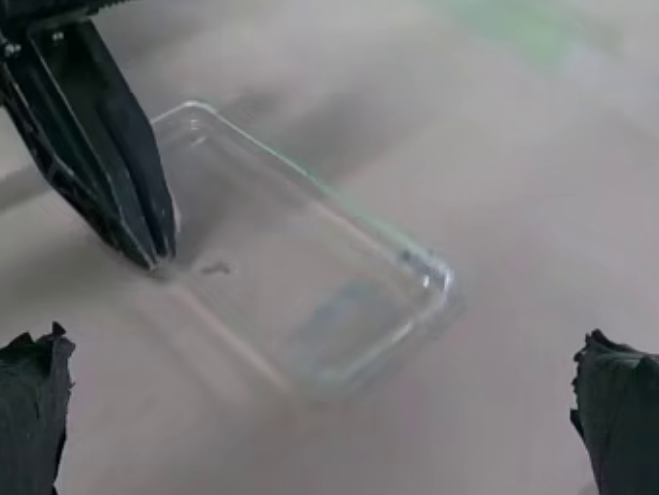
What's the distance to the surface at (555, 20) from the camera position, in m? 0.332 m
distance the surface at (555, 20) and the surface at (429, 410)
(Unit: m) 0.200 m
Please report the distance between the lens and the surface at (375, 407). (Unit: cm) 19.9 cm
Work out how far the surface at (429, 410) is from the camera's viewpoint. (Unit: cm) 19.9 cm
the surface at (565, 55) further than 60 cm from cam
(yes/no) No
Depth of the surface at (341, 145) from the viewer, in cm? 26.9 cm
